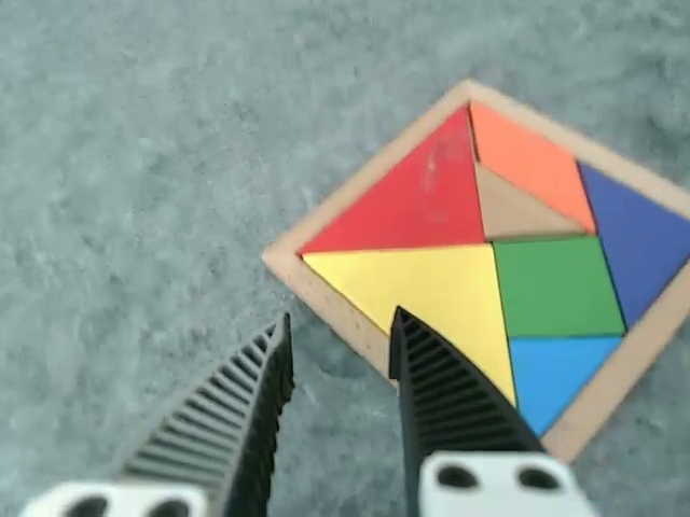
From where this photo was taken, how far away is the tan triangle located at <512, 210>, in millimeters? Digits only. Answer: 181
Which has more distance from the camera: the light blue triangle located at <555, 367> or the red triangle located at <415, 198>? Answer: red triangle
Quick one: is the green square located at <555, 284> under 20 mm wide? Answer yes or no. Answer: No
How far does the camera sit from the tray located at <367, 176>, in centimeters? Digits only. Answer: 19.8
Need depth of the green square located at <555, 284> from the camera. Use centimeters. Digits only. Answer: 16.4
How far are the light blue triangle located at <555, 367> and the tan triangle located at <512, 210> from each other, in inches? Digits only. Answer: 2.3
